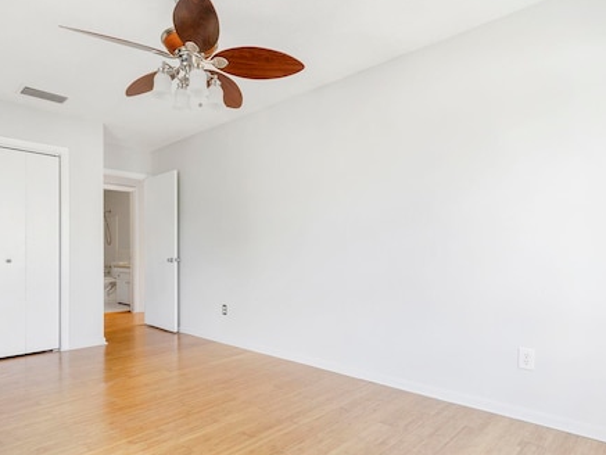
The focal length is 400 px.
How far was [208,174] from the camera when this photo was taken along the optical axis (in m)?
4.59

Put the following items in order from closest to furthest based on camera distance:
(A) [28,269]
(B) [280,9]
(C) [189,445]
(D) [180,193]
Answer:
(C) [189,445] → (B) [280,9] → (A) [28,269] → (D) [180,193]

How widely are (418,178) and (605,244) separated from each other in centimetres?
115

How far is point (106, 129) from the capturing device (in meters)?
4.57

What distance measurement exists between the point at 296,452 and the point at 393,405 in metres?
0.90

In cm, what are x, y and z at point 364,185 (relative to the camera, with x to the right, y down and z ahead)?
(47, -33, 324)

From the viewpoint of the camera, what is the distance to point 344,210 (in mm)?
3347

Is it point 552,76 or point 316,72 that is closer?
point 552,76

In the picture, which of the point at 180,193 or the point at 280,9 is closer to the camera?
the point at 280,9

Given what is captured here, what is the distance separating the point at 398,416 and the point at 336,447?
576mm

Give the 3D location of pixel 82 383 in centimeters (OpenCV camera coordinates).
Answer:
(-170, 120, 291)

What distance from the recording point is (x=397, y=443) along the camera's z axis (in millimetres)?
2110

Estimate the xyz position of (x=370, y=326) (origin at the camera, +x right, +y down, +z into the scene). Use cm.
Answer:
(53, 78, 313)

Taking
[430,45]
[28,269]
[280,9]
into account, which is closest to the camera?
[280,9]

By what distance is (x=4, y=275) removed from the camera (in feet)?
11.6

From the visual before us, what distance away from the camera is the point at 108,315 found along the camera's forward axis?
6074 mm

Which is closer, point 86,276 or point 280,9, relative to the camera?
point 280,9

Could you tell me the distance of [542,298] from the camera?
240 centimetres

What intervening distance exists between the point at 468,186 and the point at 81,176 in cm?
366

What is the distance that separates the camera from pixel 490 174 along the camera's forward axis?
2.63 m

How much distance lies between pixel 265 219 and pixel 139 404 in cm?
203

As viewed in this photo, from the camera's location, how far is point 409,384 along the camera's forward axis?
2.89 m

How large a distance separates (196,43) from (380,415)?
231 centimetres
